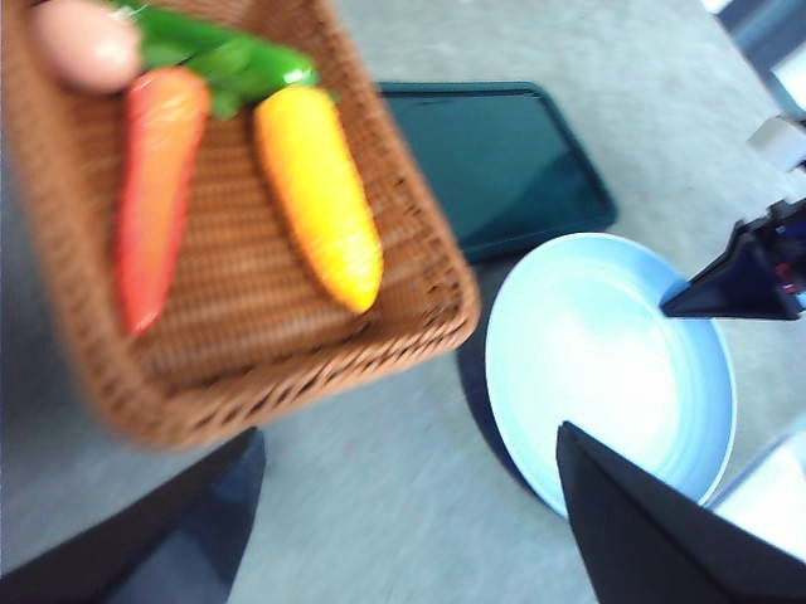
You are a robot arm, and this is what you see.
> Measured from the gripper's fingertips, which is closer: the tray at (498, 156) or the corn?
the corn
> Which object has the smaller distance to the gripper's fingertips, the basket at (428, 269) or the pinkish fruit at (86, 43)?
the basket
> Is the long orange-red vegetable to be moved right or left in the image to line up with the gripper, which stays still?
right
